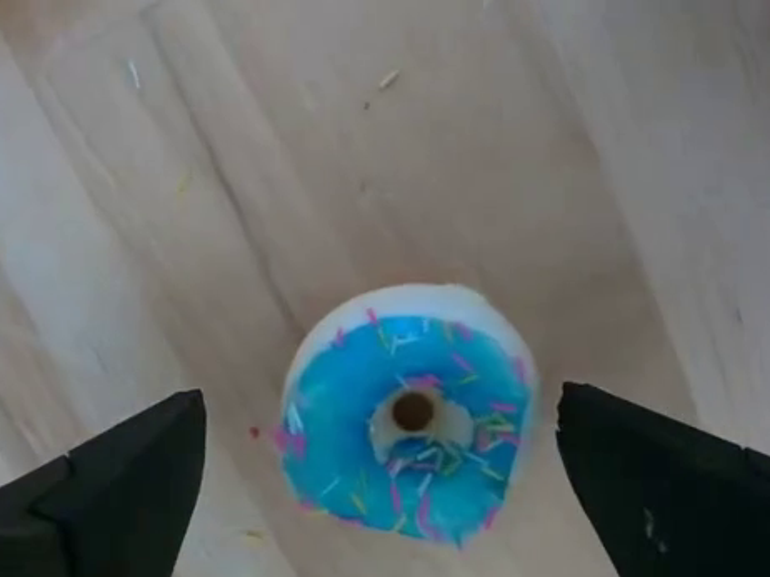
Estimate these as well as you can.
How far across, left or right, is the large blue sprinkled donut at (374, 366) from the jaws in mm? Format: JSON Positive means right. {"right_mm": -2}
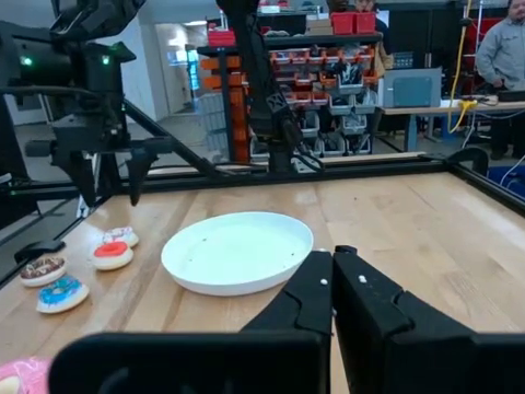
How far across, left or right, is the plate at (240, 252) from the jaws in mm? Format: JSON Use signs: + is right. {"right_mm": -87}
